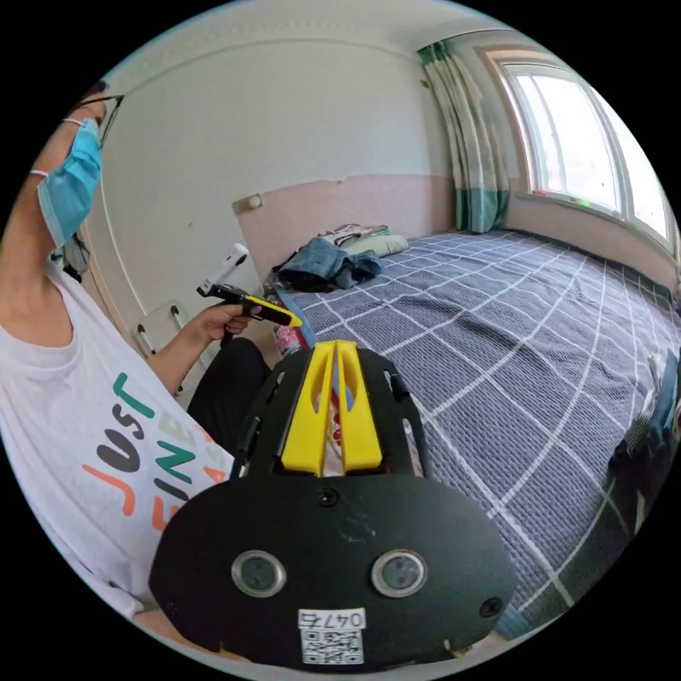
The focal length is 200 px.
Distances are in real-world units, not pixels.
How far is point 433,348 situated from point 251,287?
1274 millimetres

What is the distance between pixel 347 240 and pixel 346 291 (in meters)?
0.49

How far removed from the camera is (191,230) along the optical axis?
0.96m

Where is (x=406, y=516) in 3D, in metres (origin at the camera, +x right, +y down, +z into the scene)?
(0.017, 0.045, 0.039)

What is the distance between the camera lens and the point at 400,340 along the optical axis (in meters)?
0.47

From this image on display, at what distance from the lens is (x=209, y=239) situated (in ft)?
3.41

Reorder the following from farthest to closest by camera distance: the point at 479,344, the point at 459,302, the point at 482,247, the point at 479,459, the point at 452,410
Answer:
the point at 482,247 → the point at 459,302 → the point at 479,344 → the point at 452,410 → the point at 479,459

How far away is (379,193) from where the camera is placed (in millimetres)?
1265

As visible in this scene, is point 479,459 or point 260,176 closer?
point 479,459

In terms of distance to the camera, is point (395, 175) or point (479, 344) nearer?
point (479, 344)

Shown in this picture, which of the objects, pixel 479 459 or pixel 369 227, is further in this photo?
pixel 369 227

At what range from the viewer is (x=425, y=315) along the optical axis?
0.54 m

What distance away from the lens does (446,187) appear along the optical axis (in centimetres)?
137.7

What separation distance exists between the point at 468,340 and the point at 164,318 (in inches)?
70.80

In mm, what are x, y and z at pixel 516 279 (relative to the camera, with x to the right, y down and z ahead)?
(728, -274, 613)

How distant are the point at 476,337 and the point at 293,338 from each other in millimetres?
504

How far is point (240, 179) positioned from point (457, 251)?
1.45 metres

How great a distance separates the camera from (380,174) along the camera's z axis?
46.88 inches

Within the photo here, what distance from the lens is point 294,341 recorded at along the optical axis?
577 mm

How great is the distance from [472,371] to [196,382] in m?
1.80

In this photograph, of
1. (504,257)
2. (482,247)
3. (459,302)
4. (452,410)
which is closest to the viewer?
(452,410)

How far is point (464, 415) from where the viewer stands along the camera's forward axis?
0.28 m

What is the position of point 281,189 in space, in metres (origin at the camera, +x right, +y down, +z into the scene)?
(-0.398, -1.027, 1.053)
